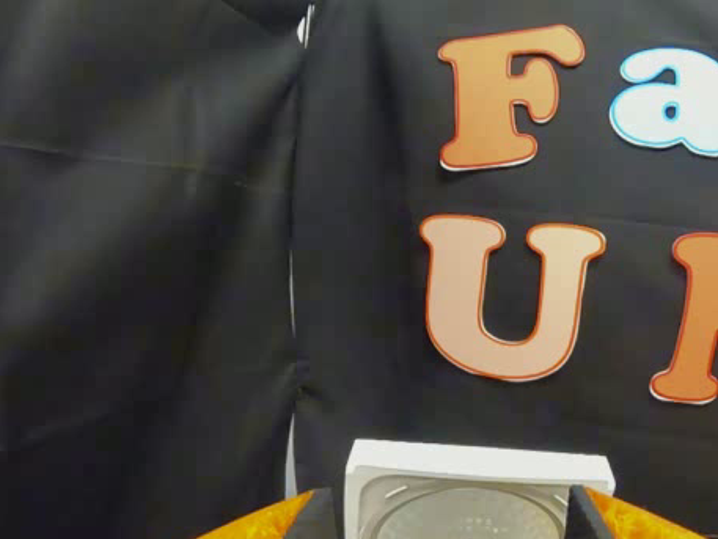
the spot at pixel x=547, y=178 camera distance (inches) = 30.2
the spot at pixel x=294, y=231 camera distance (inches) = 39.6
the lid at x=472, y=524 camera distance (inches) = 14.7
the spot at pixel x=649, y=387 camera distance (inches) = 26.4
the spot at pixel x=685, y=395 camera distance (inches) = 25.1
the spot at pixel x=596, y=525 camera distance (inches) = 4.6
